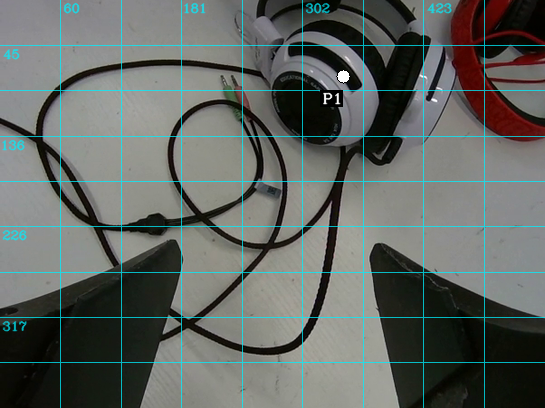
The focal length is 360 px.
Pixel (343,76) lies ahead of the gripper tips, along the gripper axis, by 15 centimetres.
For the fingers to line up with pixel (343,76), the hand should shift 4 centimetres to the right.
